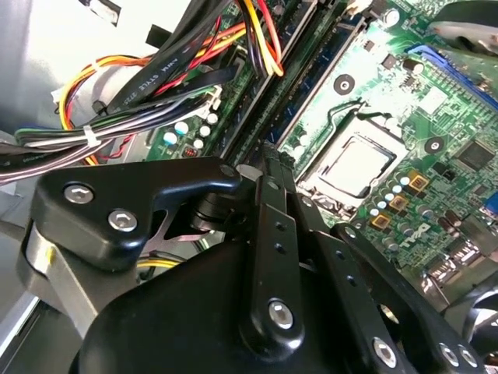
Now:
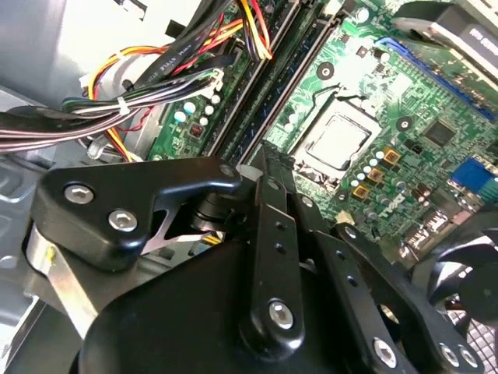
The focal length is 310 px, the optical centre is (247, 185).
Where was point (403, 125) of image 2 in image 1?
[433, 146]
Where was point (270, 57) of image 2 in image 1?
[280, 72]
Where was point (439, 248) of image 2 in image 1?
[475, 292]
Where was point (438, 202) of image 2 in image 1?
[469, 232]
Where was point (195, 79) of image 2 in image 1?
[186, 98]
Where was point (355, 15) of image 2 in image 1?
[383, 18]
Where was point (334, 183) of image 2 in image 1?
[351, 211]
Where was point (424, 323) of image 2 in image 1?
on the gripper
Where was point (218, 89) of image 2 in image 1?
[215, 107]
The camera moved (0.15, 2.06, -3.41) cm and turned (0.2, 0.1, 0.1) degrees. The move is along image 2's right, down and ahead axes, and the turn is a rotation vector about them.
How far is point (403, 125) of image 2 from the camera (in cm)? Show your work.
Match in image 1: (433, 146)
Lens distortion: small
Corrected for the turn = (433, 146) rotated by (-0.2, -0.1, -0.1) degrees = (432, 147)
Shift in x = 432 − 403 = 29 px
Pixels from centre = 432 − 247 = 185 px
Depth = (focal length × move right − pixels from centre × move ahead) ÷ shift = (310 × 0.15 − 185 × (-3.41)) ÷ 29 = (46.5 − (-630.85)) ÷ 29 = 677.35 ÷ 29 = 23.4 cm
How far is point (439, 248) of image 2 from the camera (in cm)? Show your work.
Match in image 1: (475, 292)
Lens distortion: small
Corrected for the turn = (475, 292) rotated by (-0.2, -0.1, -0.1) degrees = (475, 293)
Shift in y = 293 − 248 = 45 px
Pixels from centre = 293 − 185 = 108 px
Depth = (focal length × move down − pixels from centre × move ahead) ÷ shift = (310 × 2.06 − 108 × (-3.41)) ÷ 45 = (638.6 − (-368.28)) ÷ 45 = 1006.88 ÷ 45 = 22.4 cm
